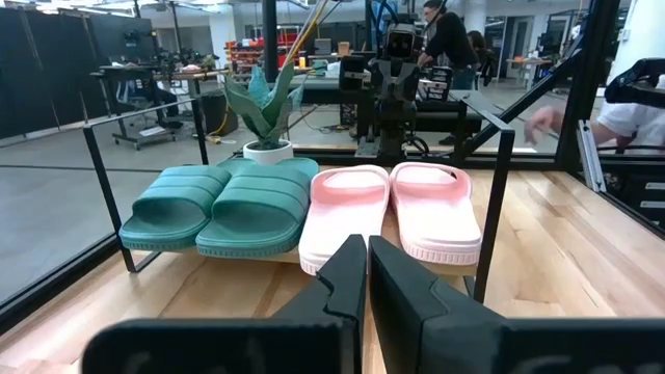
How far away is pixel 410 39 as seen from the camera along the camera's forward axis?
0.513 meters

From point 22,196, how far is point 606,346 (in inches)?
117.16

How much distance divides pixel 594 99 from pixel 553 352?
78.2 centimetres

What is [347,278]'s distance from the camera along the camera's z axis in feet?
0.240

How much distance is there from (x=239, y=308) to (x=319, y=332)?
301 millimetres

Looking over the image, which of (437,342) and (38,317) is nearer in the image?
(437,342)

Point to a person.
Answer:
(452, 42)

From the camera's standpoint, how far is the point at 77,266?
0.371 metres

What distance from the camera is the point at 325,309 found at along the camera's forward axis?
6.0 cm

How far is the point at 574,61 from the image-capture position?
2.086 ft

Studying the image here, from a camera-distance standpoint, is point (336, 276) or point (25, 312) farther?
point (25, 312)

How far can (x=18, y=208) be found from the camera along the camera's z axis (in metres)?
2.020

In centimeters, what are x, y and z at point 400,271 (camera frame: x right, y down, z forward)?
(1.5, 1.9, 7.8)

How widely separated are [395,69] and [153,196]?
1.300 feet

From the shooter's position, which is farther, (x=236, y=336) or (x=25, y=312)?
(x=25, y=312)

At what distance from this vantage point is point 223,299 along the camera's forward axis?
1.061 ft

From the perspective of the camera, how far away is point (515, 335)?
3.4cm

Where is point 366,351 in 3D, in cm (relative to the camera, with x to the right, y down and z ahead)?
(2.4, 12.6, 26.0)
